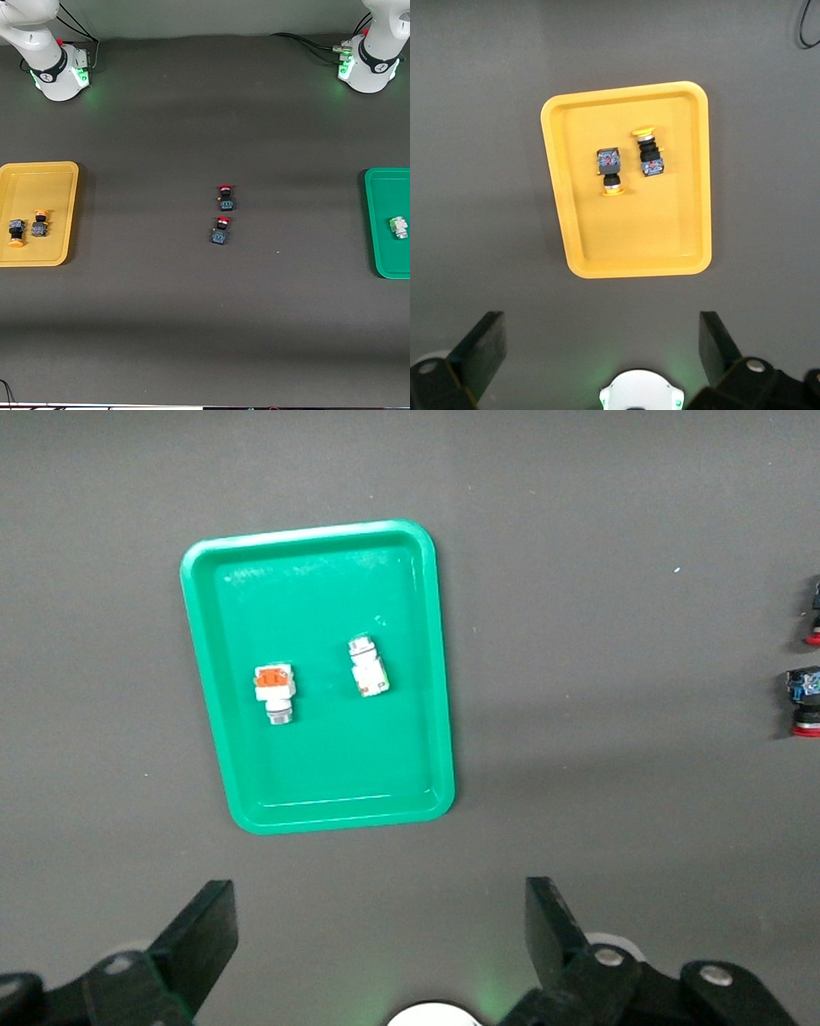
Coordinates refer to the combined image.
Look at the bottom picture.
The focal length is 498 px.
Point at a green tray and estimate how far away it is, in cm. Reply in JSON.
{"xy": [333, 776], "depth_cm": 59.5}
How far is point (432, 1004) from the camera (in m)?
0.685
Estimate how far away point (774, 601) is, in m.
0.542
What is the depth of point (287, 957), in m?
0.667
